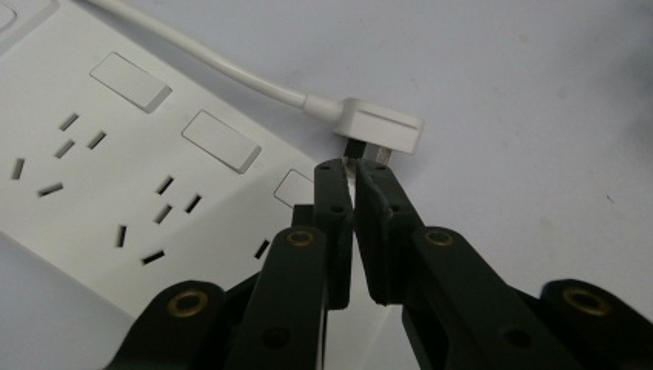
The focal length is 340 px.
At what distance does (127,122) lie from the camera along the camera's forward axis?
0.428 ft

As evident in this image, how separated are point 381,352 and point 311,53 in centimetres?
15.3

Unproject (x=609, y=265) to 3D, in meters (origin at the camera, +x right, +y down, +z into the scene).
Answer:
(0.155, 0.044, 0.182)

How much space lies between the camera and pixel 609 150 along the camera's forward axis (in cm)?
20.3

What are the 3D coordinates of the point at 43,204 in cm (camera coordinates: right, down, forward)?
(-10.1, 0.7, 11.8)

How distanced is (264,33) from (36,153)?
0.379 feet

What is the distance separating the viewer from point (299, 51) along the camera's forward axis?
0.588ft

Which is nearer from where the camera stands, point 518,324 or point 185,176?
point 518,324

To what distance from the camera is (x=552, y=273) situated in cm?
17.4

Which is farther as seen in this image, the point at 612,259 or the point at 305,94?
the point at 612,259

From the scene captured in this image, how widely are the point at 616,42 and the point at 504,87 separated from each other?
0.11m

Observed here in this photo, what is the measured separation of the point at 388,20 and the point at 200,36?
0.347ft

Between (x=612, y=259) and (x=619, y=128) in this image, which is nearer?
(x=612, y=259)

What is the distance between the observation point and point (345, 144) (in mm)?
170

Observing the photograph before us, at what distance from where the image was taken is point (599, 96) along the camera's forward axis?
0.701ft

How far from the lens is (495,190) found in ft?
0.59

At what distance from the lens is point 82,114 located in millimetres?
128

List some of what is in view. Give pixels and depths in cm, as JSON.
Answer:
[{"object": "flat white plug", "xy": [381, 127], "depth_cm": 14.0}, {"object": "white power strip", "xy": [116, 178], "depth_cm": 12.5}]
